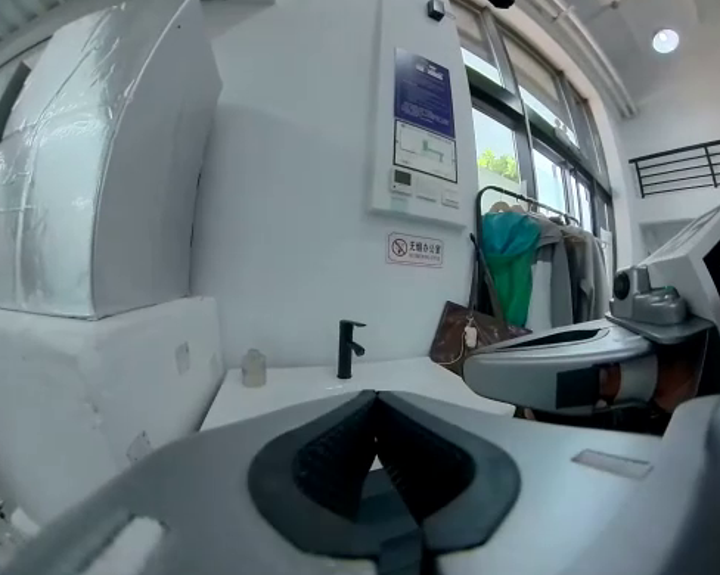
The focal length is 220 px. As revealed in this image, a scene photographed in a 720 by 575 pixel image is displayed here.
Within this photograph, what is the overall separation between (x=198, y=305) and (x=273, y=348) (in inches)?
8.66

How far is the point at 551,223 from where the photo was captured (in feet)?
2.300

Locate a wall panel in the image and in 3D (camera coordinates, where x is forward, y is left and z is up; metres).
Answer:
[425,133], at (0.640, -0.216, 0.519)

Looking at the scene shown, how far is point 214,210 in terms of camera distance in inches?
18.66

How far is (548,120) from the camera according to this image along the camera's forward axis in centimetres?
142.1

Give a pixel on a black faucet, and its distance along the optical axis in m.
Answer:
[350, 347], 0.543 m

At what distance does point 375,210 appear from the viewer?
0.644m

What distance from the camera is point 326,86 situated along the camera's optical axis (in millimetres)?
530

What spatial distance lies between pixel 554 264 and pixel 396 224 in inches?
25.34

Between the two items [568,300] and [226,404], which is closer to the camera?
[226,404]

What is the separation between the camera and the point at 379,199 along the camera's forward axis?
61.4cm

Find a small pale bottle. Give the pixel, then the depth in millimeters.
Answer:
[253,369], 492 millimeters

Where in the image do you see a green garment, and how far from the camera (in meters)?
(506,283), 0.792 meters

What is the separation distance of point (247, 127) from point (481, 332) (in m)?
0.934

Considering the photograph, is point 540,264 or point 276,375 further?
point 540,264

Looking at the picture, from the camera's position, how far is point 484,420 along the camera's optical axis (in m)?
0.069

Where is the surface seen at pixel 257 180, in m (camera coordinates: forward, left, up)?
(0.506, 0.260, 0.270)

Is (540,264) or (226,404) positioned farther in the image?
(540,264)

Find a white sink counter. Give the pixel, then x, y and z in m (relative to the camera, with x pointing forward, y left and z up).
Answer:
(284, 394), at (0.464, 0.173, -0.242)

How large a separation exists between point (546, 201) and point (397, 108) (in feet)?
6.096

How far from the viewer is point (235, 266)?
51.1cm

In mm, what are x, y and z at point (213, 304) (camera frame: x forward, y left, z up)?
(497, 363, -42)

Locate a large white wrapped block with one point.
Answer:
[101, 171]
